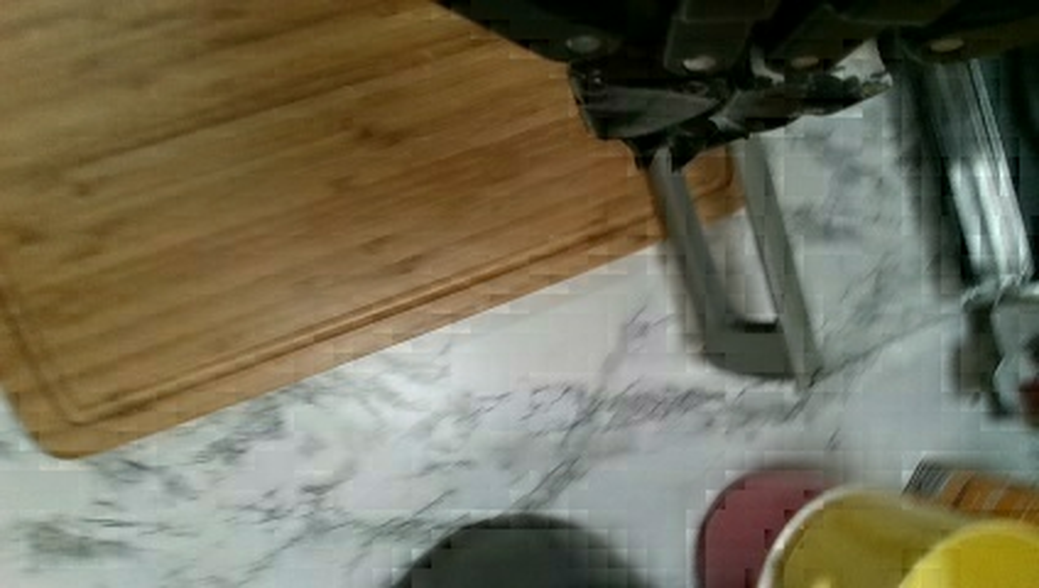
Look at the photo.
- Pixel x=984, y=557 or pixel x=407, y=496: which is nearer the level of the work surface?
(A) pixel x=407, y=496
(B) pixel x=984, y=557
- (A)
